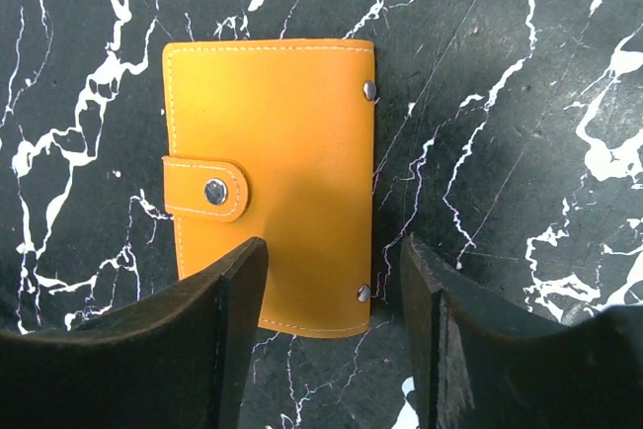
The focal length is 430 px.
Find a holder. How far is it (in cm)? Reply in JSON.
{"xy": [270, 152], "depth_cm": 14.7}
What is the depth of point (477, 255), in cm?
15.3
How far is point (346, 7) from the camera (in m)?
0.147
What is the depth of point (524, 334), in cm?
6.6
